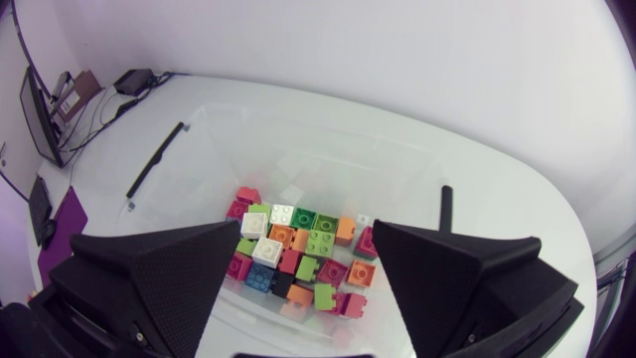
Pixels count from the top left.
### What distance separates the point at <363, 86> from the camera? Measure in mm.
470

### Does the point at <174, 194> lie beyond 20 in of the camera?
Nope.

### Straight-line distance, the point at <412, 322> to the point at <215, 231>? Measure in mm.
83

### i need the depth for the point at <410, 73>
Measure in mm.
393

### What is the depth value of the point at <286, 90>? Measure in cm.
54.5

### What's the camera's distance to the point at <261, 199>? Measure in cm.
35.5

